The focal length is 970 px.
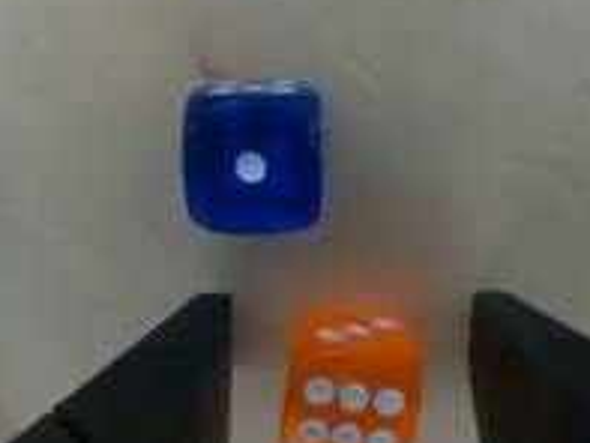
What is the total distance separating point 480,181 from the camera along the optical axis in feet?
0.352

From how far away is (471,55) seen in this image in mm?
104

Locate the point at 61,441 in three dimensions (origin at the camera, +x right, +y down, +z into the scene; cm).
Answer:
(-1.7, 1.6, 7.0)

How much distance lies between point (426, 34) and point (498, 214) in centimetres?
2.1

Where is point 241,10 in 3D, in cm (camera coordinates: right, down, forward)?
(-0.6, -2.3, 10.3)

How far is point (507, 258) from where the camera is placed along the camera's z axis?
0.360 ft

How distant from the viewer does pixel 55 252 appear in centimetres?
11.0

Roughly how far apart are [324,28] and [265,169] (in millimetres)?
19

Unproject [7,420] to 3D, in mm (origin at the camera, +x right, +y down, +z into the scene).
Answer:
(-34, 23, 116)

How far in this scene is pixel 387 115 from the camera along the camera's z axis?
4.16 inches

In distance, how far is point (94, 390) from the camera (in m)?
0.079

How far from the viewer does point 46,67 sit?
10.5 centimetres

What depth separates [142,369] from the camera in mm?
84

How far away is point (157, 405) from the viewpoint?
0.077 metres
